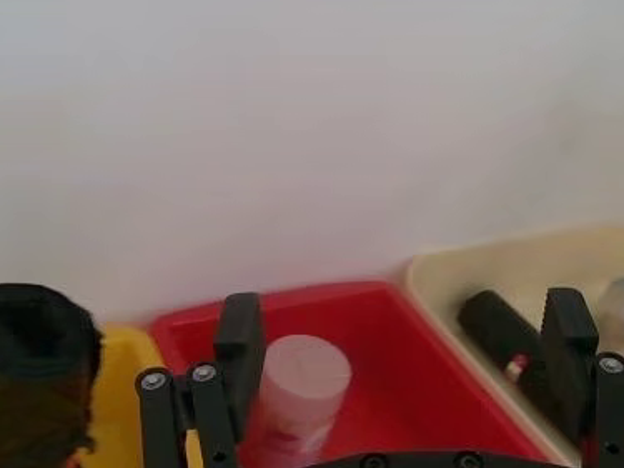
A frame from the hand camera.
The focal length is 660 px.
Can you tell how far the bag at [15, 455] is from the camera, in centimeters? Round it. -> 26
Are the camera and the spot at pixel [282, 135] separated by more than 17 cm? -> Yes.
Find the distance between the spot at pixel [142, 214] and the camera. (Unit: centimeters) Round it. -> 36
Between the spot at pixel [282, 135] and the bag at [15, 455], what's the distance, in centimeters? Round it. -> 21
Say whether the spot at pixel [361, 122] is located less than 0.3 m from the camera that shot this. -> No.
